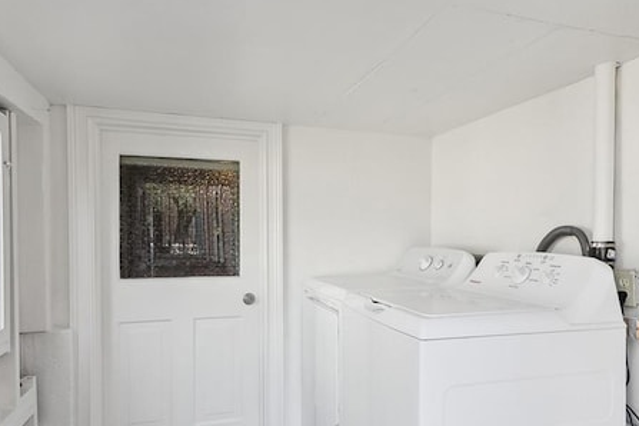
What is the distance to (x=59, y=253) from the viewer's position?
7.33 ft

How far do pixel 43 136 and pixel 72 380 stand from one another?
1153 millimetres

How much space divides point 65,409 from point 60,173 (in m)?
1.12

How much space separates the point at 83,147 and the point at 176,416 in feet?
4.81

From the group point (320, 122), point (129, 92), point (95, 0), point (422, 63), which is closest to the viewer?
point (95, 0)

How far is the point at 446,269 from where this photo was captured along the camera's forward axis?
210cm

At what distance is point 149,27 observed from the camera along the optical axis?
1.37 meters

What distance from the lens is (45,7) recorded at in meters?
1.27

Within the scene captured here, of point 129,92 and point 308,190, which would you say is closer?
point 129,92

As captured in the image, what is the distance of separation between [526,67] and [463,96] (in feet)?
1.23

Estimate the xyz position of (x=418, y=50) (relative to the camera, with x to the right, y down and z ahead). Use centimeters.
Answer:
(33, -53, 147)

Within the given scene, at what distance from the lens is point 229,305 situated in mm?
2502

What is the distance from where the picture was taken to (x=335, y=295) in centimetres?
197

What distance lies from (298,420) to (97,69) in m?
2.02

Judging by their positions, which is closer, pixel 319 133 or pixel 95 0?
pixel 95 0

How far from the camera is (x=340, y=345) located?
183 centimetres

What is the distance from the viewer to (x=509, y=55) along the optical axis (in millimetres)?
1469

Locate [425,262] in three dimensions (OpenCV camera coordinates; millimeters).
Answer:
(561, 260, 2304)

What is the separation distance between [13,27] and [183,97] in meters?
0.76

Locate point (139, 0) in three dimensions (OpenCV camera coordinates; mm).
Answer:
(-460, -546, 1203)

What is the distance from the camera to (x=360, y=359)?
1605 mm

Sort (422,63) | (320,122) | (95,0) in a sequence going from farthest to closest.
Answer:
(320,122), (422,63), (95,0)

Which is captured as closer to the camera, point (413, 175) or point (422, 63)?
point (422, 63)
